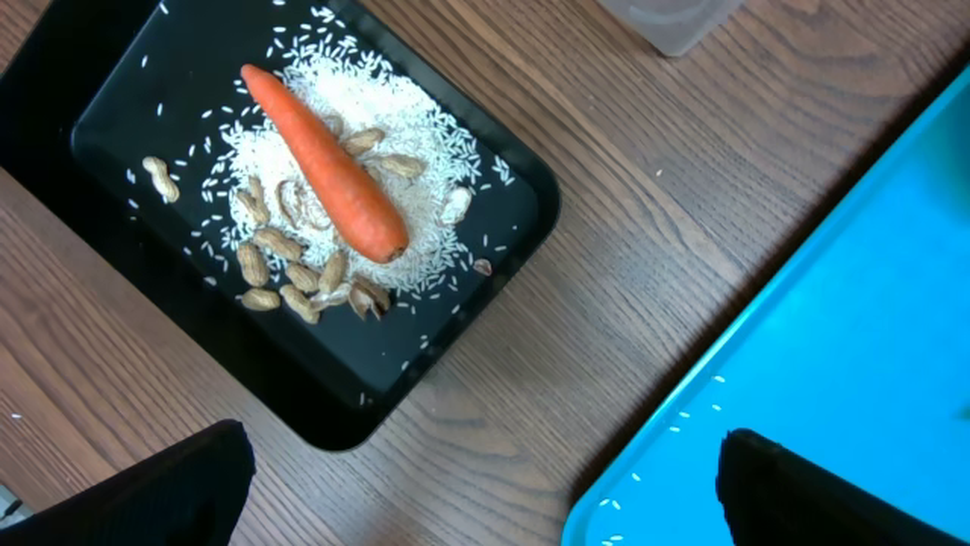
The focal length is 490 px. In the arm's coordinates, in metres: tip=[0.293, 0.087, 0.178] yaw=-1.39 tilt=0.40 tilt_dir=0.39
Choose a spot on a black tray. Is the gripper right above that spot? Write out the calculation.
Black tray: at (82, 126)
Where the gripper would land: (513, 315)
Gap right in the image: about -0.256 m
Gap up in the image: about 0.107 m
Image right, in the arm's axes = (cos(yaw), sin(yaw)) = (cos(-1.39), sin(-1.39)) = (0.180, -0.984)
Image up, in the arm's axes = (-sin(yaw), cos(yaw)) = (0.984, 0.180)
Move = gap right * image right + gap up * image up = -0.256 * (0.180, -0.984) + 0.107 * (0.984, 0.180) = (0.059, 0.271) m
Target = tip + move = (0.293, 0.087) + (0.059, 0.271) = (0.352, 0.358) m
Length of the move = sqrt(0.059^2 + 0.271^2) = 0.277 m
Lined up (within 0.02 m)? 0.277 >= 0.02, so no
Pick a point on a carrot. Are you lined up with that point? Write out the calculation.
Carrot: at (369, 222)
Where the gripper would land: (513, 315)
Gap right in the image: about -0.069 m
Gap up in the image: about 0.049 m
Image right, in the arm's axes = (cos(yaw), sin(yaw)) = (cos(-1.39), sin(-1.39)) = (0.180, -0.984)
Image up, in the arm's axes = (-sin(yaw), cos(yaw)) = (0.984, 0.180)
Move = gap right * image right + gap up * image up = -0.069 * (0.180, -0.984) + 0.049 * (0.984, 0.180) = (0.036, 0.077) m
Target = tip + move = (0.293, 0.087) + (0.036, 0.077) = (0.329, 0.164) m
Length of the move = sqrt(0.036^2 + 0.077^2) = 0.085 m
Lined up (within 0.02 m)? 0.085 >= 0.02, so no
